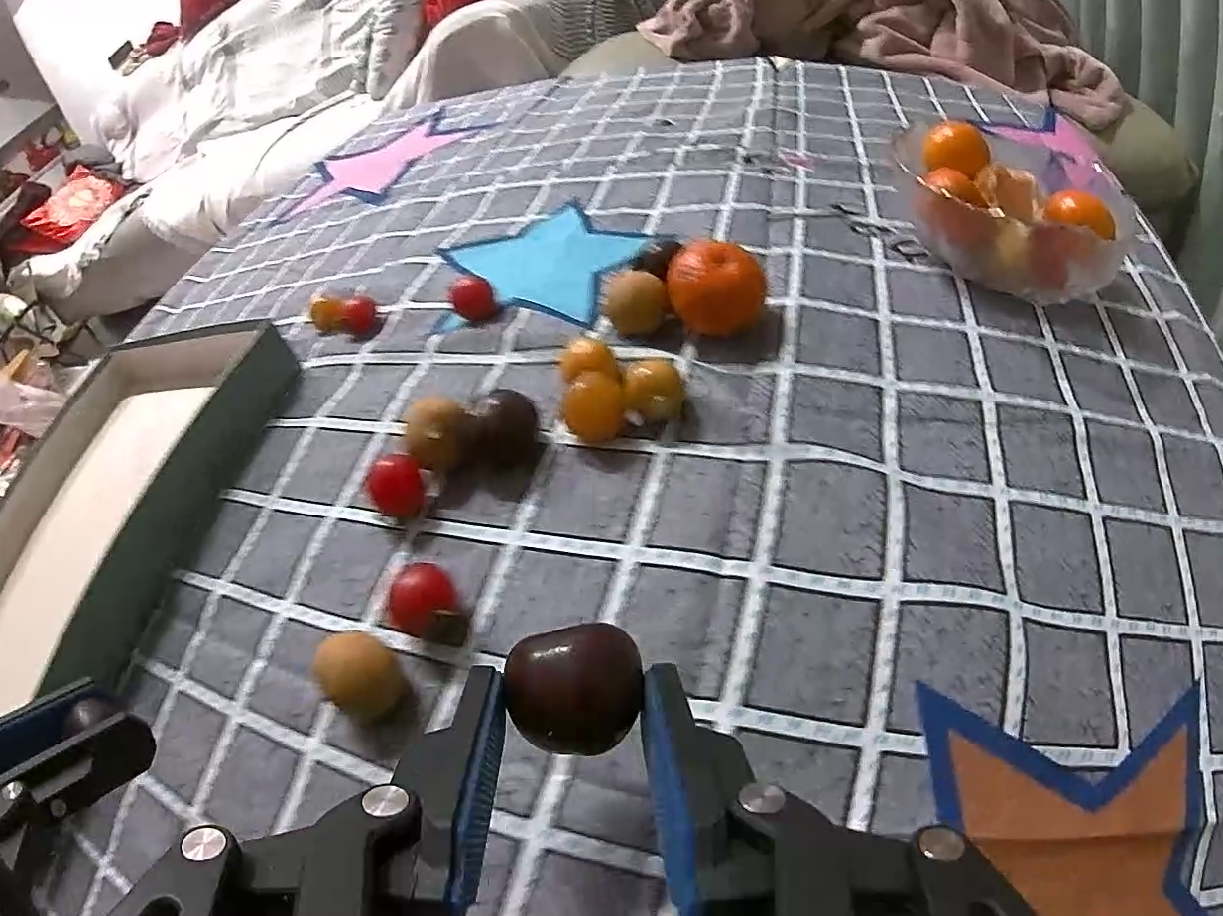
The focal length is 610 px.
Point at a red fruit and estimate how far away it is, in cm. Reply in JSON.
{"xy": [394, 484], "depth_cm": 20.0}
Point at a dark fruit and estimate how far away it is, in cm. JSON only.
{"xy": [575, 685], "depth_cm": 11.4}
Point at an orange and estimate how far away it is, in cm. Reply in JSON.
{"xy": [713, 278], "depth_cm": 20.6}
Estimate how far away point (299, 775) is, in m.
0.166
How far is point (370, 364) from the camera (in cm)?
27.5
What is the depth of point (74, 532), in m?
0.273
